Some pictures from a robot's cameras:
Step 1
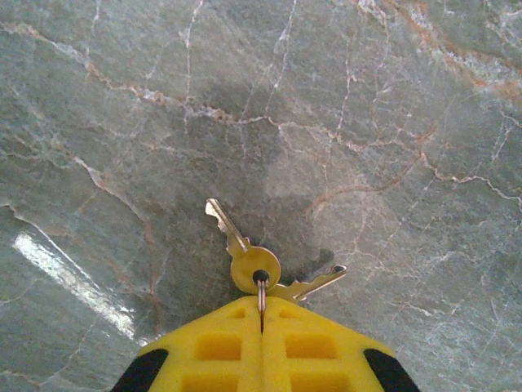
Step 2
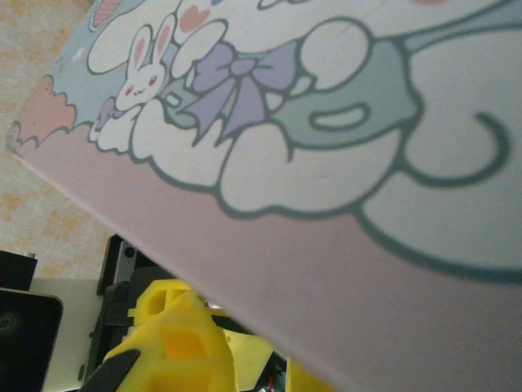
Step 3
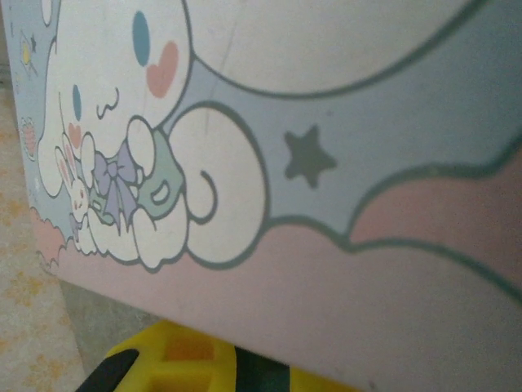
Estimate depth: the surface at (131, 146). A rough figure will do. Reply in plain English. In camera coordinates, the surface at (131, 146) has a depth of 74 mm.
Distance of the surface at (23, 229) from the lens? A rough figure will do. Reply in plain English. The estimated depth of the surface at (23, 229) from the camera is 561 mm.
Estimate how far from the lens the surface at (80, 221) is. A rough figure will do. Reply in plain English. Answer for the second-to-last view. Measured from the camera, the surface at (80, 221) is 589 mm away.
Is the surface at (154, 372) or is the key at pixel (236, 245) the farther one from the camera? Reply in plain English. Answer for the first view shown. Of the surface at (154, 372) and the key at pixel (236, 245), the more distant from the viewpoint is the key at pixel (236, 245).
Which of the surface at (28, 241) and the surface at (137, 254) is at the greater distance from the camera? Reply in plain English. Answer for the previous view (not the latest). Of the two, the surface at (28, 241) and the surface at (137, 254), the farther is the surface at (28, 241).
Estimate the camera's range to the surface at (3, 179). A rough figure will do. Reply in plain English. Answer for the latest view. The camera sees the surface at (3, 179) at a depth of 568 mm.
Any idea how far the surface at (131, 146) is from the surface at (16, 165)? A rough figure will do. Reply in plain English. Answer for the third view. The actual distance between the surface at (131, 146) and the surface at (16, 165) is close to 671 mm.
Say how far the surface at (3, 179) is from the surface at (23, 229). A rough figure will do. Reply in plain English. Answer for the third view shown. The distance of the surface at (3, 179) from the surface at (23, 229) is about 99 mm.
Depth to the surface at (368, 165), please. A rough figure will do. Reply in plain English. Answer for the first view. The estimated depth of the surface at (368, 165) from the camera is 92 mm.
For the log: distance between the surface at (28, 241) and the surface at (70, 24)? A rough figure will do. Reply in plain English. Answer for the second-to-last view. The surface at (28, 241) and the surface at (70, 24) sit about 379 mm from each other.
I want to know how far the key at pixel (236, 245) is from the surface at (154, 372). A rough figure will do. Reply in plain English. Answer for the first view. The surface at (154, 372) lies at a distance from the key at pixel (236, 245) of about 40 mm.
